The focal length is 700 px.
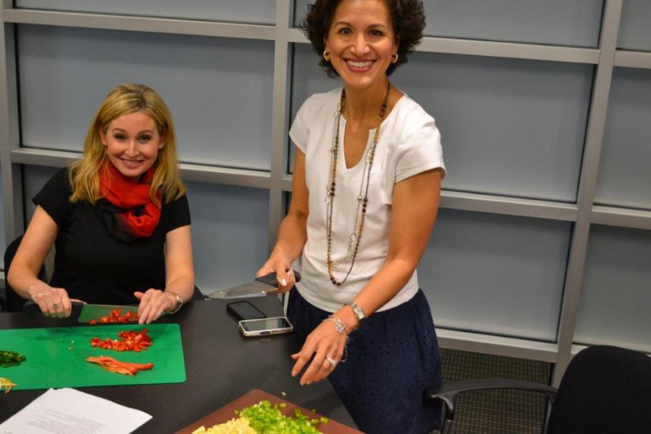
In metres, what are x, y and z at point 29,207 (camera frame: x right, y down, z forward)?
(-1.42, -0.05, 3.33)

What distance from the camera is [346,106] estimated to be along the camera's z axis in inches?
80.2

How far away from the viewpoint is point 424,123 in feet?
6.18

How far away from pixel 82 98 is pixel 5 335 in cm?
163

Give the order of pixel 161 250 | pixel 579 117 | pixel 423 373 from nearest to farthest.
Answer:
pixel 423 373, pixel 161 250, pixel 579 117

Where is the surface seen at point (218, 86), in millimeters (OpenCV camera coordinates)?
(-472, -574, 3057)

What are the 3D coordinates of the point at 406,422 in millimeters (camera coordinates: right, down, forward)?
(226, 574, 1940)

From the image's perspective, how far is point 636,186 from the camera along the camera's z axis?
113 inches

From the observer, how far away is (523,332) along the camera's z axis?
10.3ft

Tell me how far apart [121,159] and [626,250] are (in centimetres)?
209

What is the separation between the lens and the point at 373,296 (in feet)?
5.93

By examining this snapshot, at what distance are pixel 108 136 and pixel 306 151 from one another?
0.68 meters

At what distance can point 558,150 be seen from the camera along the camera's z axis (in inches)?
113

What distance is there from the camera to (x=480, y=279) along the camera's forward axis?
310 centimetres

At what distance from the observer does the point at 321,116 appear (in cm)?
208

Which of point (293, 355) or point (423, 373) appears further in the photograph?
point (423, 373)

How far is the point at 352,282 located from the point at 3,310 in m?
1.55

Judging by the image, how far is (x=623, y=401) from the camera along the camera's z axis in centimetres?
162

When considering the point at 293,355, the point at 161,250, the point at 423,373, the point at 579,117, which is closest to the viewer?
the point at 293,355

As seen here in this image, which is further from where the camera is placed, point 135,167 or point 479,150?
point 479,150

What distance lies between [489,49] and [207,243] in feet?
5.03

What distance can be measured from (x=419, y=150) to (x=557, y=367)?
161cm

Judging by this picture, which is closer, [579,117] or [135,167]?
[135,167]
